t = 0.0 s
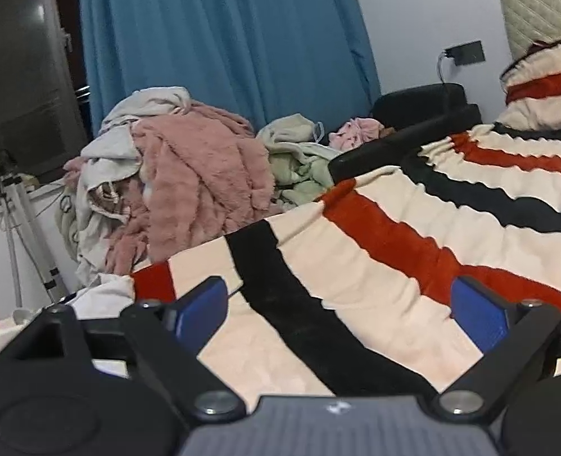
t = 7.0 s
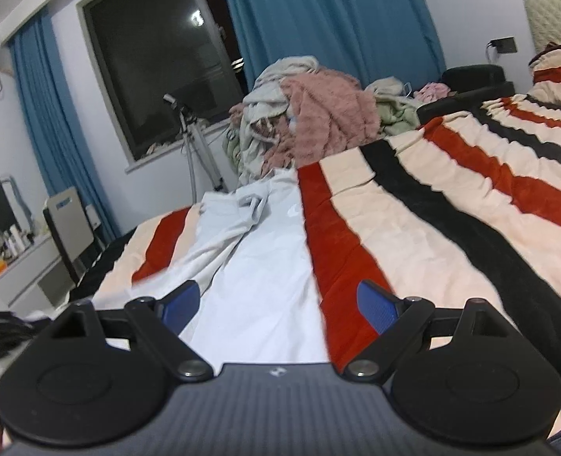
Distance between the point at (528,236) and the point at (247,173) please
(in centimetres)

136.3

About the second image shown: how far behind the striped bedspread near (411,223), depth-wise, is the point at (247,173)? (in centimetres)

105.6

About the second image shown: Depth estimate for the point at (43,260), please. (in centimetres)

118.4

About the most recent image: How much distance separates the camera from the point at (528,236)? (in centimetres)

29.1

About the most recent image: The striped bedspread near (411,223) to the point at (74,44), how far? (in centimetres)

248.8

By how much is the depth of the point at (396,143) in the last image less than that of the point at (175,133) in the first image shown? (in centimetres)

58.8

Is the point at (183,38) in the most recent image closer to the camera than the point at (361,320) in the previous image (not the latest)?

No

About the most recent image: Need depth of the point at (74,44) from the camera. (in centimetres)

147.0

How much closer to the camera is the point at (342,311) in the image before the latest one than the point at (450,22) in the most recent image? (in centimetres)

87.0

